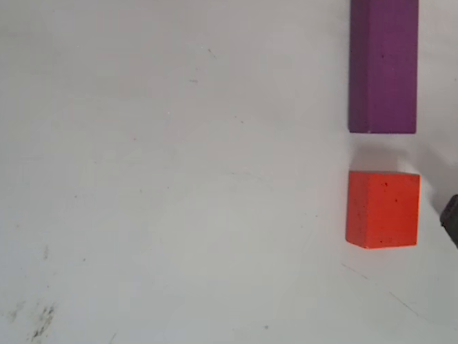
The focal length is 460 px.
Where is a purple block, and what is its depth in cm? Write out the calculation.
Pixel: (385, 8)
Endpoints: (350, 58), (417, 60)
Apparent size = √((417 − 350)² + (60 − 58)²) = 67 px
Actual size ≈ 3.0 cm
Distance = focal length × actual size ÷ apparent size = 460 × 3.0 ÷ 67 = 20.6 cm
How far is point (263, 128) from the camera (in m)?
0.189
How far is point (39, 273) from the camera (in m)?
0.152
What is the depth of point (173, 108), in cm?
17.2
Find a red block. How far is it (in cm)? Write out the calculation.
Pixel: (381, 193)
Endpoints: (381, 247), (384, 173)
Apparent size = √((384 − 381)² + (247 − 173)²) = 74 px
Actual size ≈ 3.0 cm
Distance = focal length × actual size ÷ apparent size = 460 × 3.0 ÷ 74 = 18.6 cm
